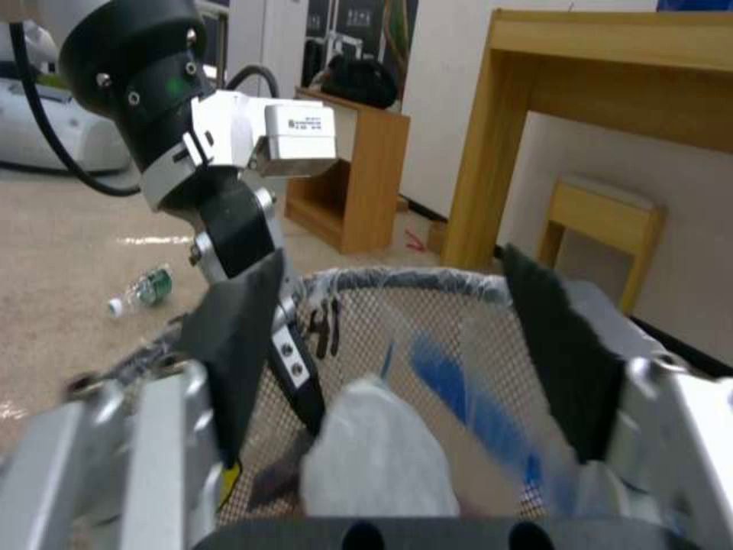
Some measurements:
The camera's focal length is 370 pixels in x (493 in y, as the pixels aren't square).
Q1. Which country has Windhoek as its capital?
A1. Namibia

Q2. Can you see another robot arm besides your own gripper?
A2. Yes, a black and silver robot arm is in view on the left.

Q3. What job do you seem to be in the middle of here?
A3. I seem to be picking up or dropping rubbish at a mesh bin.

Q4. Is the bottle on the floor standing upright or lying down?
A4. It is lying on its side.

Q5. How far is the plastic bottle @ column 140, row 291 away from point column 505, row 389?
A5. 3.2 feet

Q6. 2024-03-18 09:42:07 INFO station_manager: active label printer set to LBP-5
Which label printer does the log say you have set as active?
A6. LBP-5

